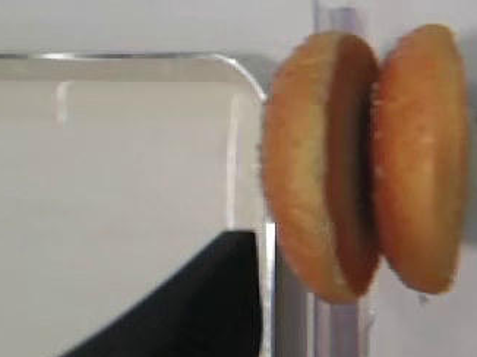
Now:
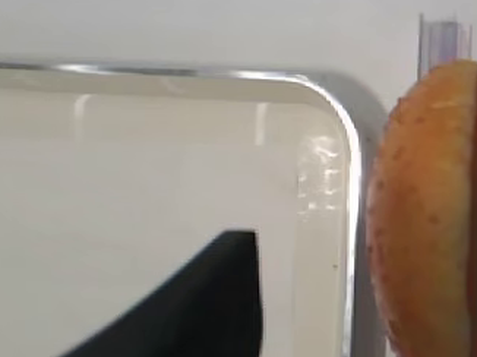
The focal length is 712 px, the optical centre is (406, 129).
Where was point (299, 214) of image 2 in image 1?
[234, 175]
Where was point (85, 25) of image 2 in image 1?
[53, 23]
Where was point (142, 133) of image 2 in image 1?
[102, 113]
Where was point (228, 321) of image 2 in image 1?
on the gripper
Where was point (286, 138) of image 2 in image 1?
[222, 111]
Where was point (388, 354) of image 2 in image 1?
[312, 291]
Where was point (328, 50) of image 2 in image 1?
[255, 36]
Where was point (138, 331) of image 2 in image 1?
on the gripper
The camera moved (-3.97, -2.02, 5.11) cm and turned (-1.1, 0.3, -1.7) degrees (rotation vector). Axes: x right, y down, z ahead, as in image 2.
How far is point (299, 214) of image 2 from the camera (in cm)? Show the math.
In image 1: (234, 175)
Lens distortion: small
With the camera's turn undone = (234, 175) rotated by (1.1, -0.3, 1.7) degrees = (229, 156)
Parallax in x = 229 − 299 = -70 px
Pixels from centre = 229 − 406 = -177 px
Depth = (focal length × move right − pixels from centre × move ahead) ÷ parallax = (712 × (-3.97) − (-177) × 5.11) ÷ (-70) = (-2826.64 − (-904.47)) ÷ (-70) = -1922.17 ÷ (-70) = 27.5 cm
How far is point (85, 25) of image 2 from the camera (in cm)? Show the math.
In image 1: (53, 23)
Lens distortion: small
With the camera's turn undone = (53, 23) rotated by (1.1, -0.3, 1.7) degrees = (51, -2)
Parallax in x = 51 − 85 = -34 px
Pixels from centre = 51 − 406 = -355 px
Depth = (focal length × move right − pixels from centre × move ahead) ÷ parallax = (712 × (-3.97) − (-355) × 5.11) ÷ (-34) = (-2826.64 − (-1814.05)) ÷ (-34) = -1012.59 ÷ (-34) = 29.8 cm
